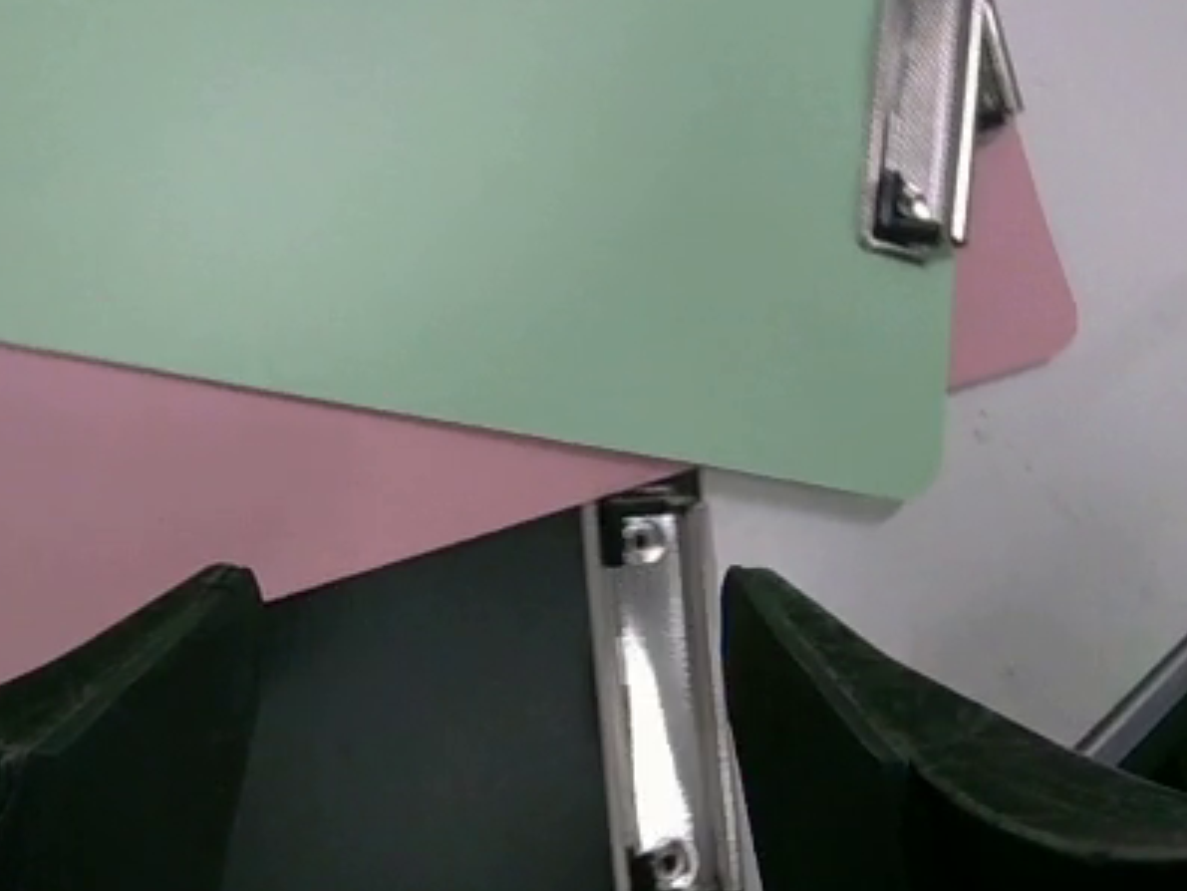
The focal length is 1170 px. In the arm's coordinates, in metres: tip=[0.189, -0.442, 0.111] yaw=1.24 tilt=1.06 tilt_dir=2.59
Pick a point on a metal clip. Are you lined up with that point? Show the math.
Metal clip: at (650, 557)
Where the gripper would land if lowered vertically: (339, 597)
Gap right in the picture ~ 0.070 m
Gap up in the picture ~ 0.008 m
Picture right, in the arm's axes = (cos(yaw), sin(yaw)) = (cos(1.24), sin(1.24)) = (0.325, 0.946)
Picture up, in the arm's axes = (-sin(yaw), cos(yaw)) = (-0.946, 0.325)
Move = gap right * picture right + gap up * picture up = 0.070 * (0.325, 0.946) + 0.008 * (-0.946, 0.325) = (0.015, 0.069) m
Goal = tip + move = (0.189, -0.442) + (0.015, 0.069) = (0.204, -0.373) m
Length of the move = sqrt(0.015**2 + 0.069**2) = 0.071 m
Lined up (within 0.02 m)? 0.071 >= 0.02, so no
